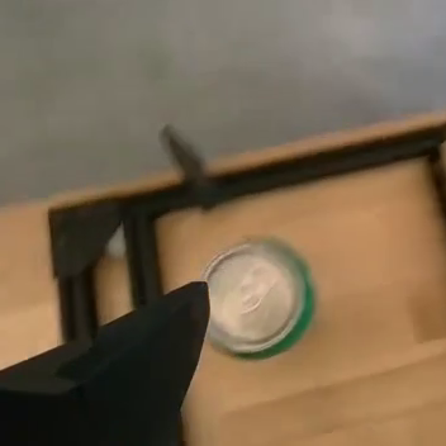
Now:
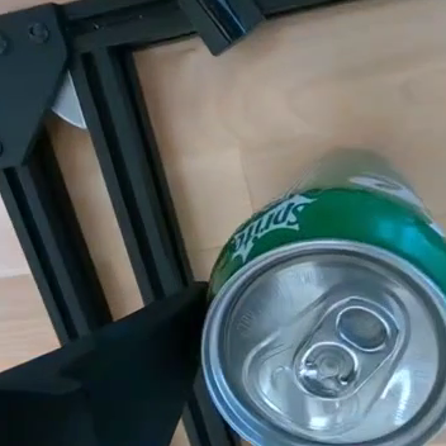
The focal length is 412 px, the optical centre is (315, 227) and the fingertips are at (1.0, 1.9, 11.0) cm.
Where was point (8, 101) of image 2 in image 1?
[82, 241]
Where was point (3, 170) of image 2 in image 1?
[66, 277]
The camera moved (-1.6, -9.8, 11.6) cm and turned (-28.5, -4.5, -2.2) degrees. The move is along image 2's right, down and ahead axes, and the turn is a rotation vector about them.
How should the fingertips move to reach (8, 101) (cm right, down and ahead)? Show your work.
Match in image 1: (82, 241)
Lens distortion: small
Without the rotation = (82, 241) rotated by (28.5, 4.5, 2.2) degrees = (102, 16)
Parallax in x = 102 − 8 = 94 px
Pixels from centre = 102 − 315 = -213 px
Depth = (focal length × move right − pixels from centre × move ahead) ÷ parallax = (412 × (-1.6) − (-213) × 11.6) ÷ 94 = (-659.2 − (-2470.8)) ÷ 94 = 1811.6 ÷ 94 = 19.3 cm
Right of the camera ≈ -14.6 cm
Down from the camera ≈ -6.0 cm
Offset = (right, down, depth) − fingertips = (-14.6, -6.0, 19.3) − (1.0, 1.9, 11.0) = (-15.6, -7.9, 8.3) cm
Is that point where the fingertips would close? no
